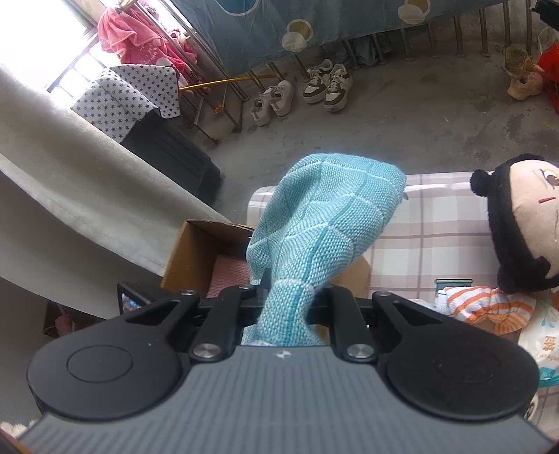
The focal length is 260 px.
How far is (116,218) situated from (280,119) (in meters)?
0.938

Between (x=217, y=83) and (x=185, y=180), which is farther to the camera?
(x=217, y=83)

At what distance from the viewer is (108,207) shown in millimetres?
622

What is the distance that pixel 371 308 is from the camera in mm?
83

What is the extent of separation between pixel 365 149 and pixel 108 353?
101.1cm

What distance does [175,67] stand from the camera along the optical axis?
1.359 m

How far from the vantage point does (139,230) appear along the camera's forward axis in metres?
0.695

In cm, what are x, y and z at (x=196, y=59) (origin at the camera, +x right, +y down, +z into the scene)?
(-56.9, -101.7, 142.8)

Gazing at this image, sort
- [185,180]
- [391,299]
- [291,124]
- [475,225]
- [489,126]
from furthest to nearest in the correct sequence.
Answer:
[291,124]
[185,180]
[489,126]
[475,225]
[391,299]

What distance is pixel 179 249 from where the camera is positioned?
402mm

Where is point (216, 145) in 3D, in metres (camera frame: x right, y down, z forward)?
(-0.395, -0.408, 1.471)

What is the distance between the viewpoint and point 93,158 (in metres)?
0.572

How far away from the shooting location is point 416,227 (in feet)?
1.083

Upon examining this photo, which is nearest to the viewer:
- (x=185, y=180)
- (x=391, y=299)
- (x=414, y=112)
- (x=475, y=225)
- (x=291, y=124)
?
(x=391, y=299)

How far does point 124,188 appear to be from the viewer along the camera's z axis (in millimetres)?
670

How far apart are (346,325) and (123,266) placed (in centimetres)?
82.1

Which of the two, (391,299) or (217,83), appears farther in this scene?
(217,83)

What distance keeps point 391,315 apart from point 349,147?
991 millimetres

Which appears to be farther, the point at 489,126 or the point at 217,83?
the point at 217,83

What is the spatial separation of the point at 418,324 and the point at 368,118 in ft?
3.540

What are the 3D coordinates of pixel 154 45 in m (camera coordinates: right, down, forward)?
(-0.765, -1.004, 1.174)

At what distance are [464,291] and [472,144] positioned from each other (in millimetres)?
760

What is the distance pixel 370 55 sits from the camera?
1088 millimetres
